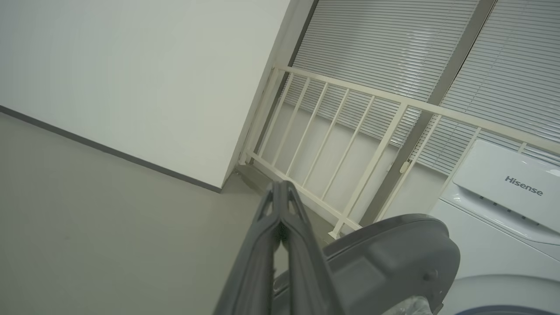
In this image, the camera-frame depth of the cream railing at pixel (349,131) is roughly 150.5 cm.
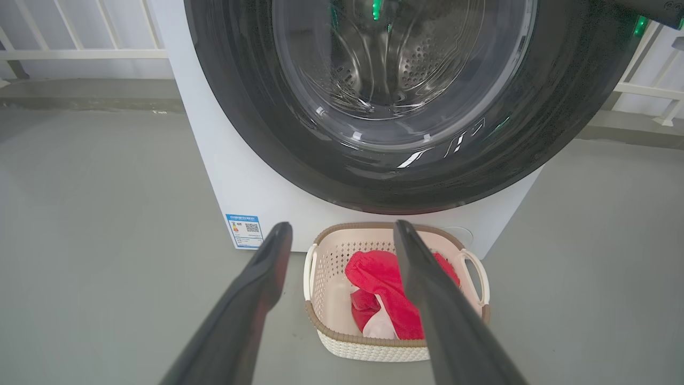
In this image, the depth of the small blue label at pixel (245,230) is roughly 59.2 cm.
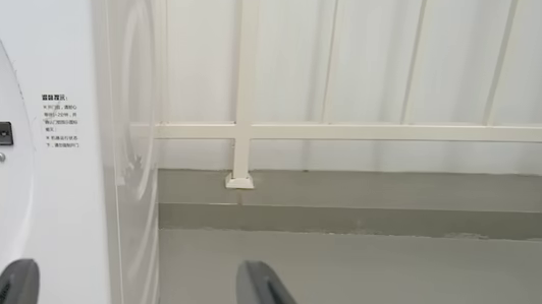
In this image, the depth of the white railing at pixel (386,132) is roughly 148.5 cm.
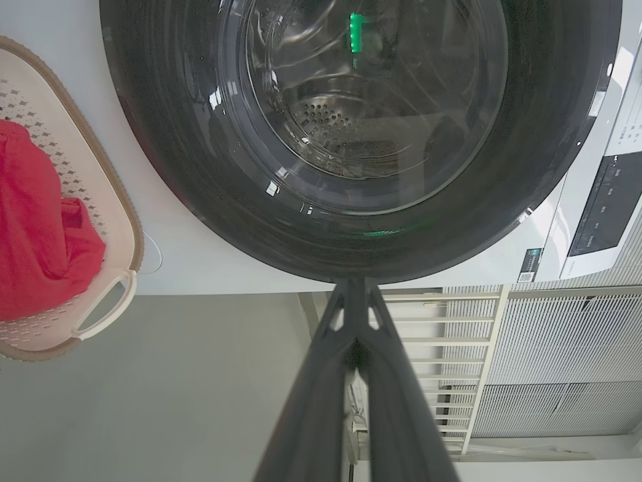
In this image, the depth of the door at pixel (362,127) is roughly 41.6 cm.
